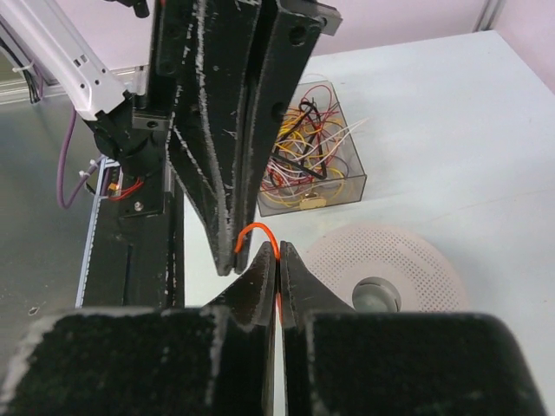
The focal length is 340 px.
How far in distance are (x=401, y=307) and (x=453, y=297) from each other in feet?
0.196

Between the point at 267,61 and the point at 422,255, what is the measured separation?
1.119ft

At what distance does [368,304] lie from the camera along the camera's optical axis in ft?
1.430

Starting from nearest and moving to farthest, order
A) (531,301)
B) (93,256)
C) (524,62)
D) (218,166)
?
1. (218,166)
2. (531,301)
3. (93,256)
4. (524,62)

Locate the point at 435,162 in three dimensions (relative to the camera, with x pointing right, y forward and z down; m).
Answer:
(0.257, 0.563, -0.080)

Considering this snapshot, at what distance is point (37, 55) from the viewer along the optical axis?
0.395m

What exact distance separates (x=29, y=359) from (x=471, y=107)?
73.3 cm

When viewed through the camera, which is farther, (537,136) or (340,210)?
(537,136)

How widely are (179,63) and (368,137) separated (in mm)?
499

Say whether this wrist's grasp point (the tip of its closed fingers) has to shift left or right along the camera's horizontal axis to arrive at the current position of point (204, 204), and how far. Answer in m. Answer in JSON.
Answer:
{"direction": "left", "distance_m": 0.040}

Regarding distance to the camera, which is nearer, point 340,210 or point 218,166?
point 218,166

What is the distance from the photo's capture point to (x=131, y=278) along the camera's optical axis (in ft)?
1.582

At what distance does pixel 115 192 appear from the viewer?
56.7 centimetres

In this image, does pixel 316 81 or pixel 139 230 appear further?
pixel 316 81

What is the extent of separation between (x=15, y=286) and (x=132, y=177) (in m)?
0.230

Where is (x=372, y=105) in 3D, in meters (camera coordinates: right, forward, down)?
(0.174, 0.646, -0.200)

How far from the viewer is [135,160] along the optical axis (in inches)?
21.00

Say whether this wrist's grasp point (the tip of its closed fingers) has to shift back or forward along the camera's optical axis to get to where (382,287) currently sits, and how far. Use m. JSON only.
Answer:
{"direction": "forward", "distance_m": 0.261}

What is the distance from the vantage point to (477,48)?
28.33 inches

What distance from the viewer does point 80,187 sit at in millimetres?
584

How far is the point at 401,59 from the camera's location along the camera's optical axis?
0.715 metres

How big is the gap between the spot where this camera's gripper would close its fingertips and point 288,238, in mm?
355

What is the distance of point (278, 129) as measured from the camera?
15.6cm

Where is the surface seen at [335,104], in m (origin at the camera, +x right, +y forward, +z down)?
(0.101, 0.639, -0.200)

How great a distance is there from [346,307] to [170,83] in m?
0.148

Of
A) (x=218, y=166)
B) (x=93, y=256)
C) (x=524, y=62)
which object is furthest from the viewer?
(x=524, y=62)

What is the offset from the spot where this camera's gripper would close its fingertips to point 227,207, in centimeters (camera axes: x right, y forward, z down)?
(-2.4, 0.7, -1.8)
